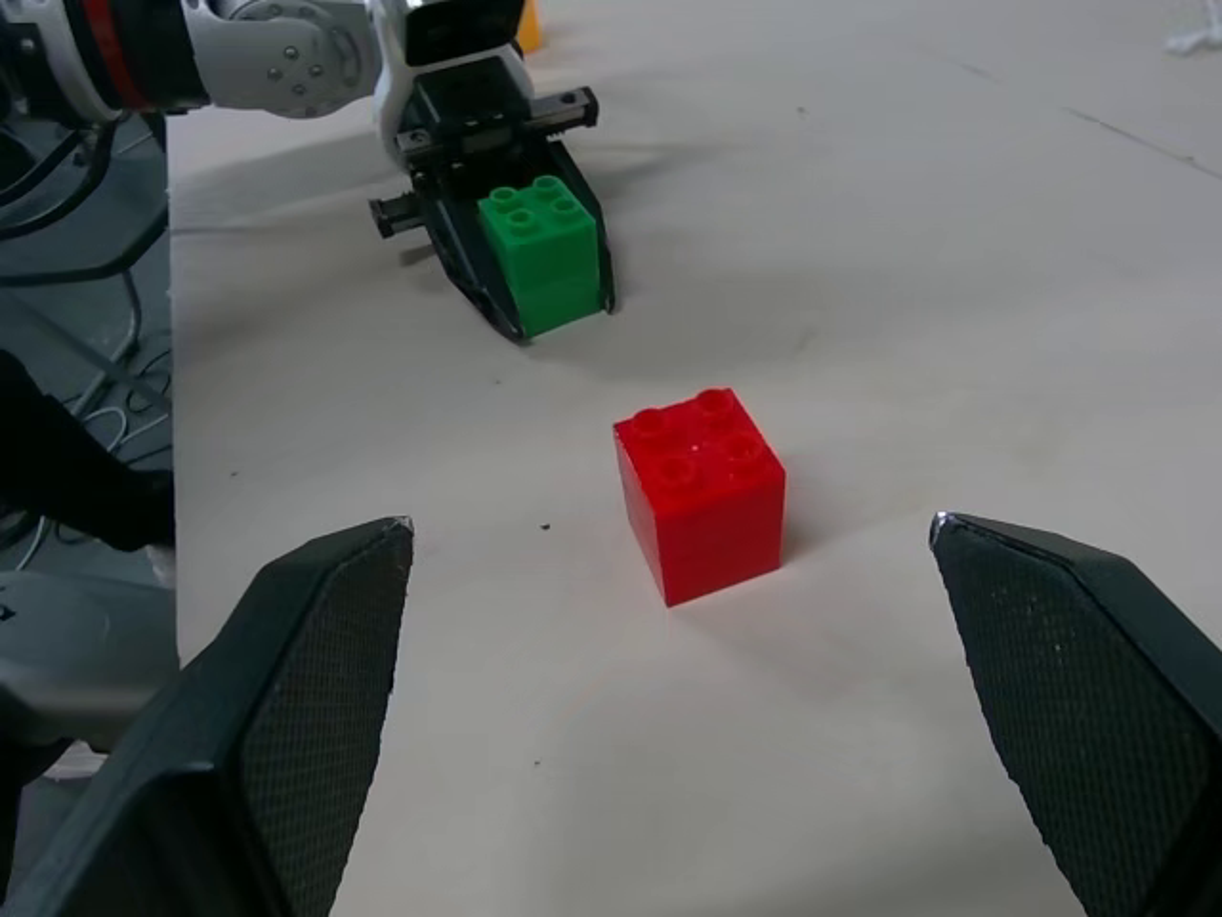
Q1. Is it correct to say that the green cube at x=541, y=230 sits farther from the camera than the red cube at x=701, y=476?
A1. yes

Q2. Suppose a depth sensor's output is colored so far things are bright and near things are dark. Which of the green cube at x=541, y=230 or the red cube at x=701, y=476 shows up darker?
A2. the red cube

